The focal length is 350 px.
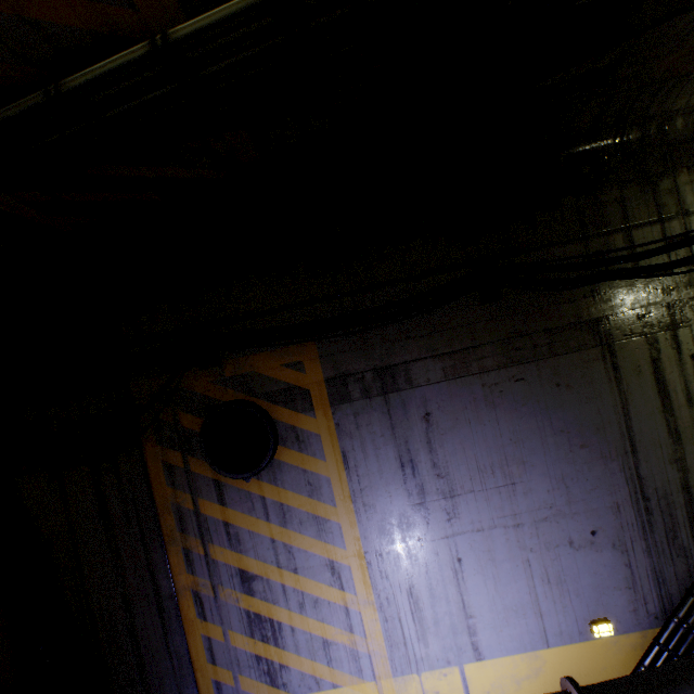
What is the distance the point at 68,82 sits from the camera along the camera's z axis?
166cm

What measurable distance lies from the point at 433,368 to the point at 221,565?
122 inches

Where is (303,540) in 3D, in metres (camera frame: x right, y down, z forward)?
(-0.47, 2.06, 3.69)

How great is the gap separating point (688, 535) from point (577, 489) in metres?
1.19

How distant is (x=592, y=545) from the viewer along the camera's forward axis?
3.57 meters

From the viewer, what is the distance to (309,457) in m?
3.68

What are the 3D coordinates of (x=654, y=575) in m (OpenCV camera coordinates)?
(3.15, 2.34, 3.55)

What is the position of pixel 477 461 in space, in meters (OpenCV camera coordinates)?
(1.36, 1.19, 3.61)

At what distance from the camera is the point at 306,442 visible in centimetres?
368

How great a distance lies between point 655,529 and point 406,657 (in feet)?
9.51

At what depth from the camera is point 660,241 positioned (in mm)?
3482

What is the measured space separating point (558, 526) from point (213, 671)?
13.1 feet

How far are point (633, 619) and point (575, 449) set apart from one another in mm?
1846

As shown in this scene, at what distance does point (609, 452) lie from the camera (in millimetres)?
3559

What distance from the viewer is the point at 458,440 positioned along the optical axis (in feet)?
11.9

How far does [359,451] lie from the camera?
3.66 metres

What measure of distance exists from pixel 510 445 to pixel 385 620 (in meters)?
2.27

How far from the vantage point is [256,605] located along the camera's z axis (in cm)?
372
